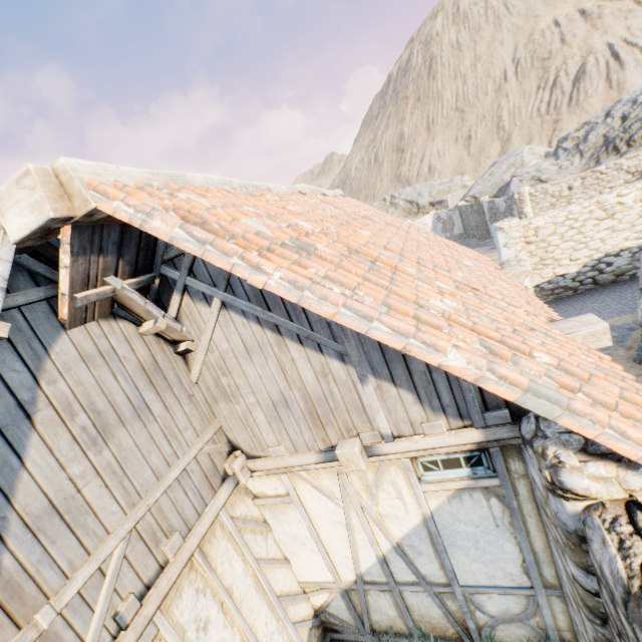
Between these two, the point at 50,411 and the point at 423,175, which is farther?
the point at 423,175

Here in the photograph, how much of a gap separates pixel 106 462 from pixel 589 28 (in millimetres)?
76182

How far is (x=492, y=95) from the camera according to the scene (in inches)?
2232

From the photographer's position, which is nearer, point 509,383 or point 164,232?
point 509,383

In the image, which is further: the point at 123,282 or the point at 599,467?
the point at 123,282

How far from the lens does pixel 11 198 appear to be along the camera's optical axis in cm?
195

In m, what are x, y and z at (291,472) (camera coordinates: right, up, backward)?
(-0.34, -1.72, -3.64)

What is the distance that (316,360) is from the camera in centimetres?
291

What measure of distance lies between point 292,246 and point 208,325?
50.1 inches

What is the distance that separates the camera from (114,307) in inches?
110

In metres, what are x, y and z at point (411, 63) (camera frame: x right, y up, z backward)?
(22.11, 62.67, -78.19)

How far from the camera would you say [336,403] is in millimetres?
3012

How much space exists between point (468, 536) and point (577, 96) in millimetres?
60968

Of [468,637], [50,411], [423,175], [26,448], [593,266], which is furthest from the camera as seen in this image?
[423,175]

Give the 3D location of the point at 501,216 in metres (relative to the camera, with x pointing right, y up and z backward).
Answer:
(12.90, 7.51, -23.00)

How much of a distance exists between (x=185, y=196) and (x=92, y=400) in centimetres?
173

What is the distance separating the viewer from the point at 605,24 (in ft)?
152

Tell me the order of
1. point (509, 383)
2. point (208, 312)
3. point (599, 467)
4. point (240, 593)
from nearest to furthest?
point (509, 383) → point (599, 467) → point (208, 312) → point (240, 593)

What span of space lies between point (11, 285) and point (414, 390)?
3090 millimetres

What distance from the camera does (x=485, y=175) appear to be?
3288 centimetres

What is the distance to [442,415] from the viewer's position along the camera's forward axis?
2758 mm

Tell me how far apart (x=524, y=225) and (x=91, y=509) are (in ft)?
42.7

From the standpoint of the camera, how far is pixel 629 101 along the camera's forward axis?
23.1m
